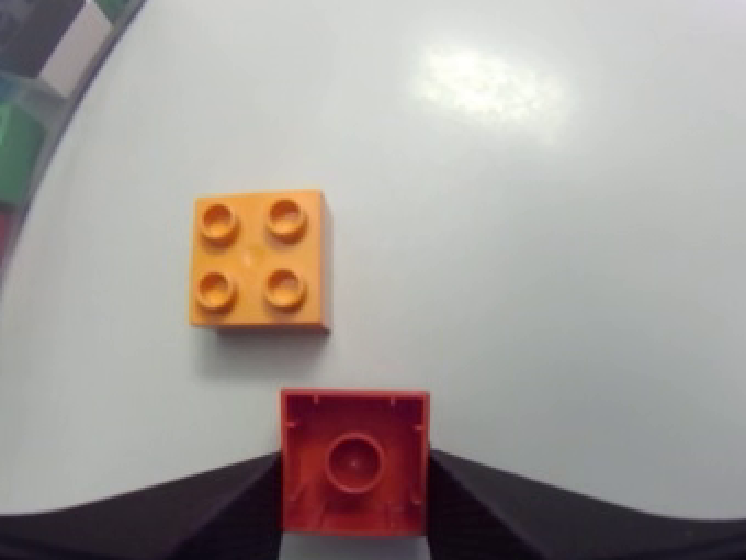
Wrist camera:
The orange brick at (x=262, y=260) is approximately 1.3 inches in width.
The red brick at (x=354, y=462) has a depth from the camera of 4.2 inches.
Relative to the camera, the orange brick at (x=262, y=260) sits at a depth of 4.4 inches.
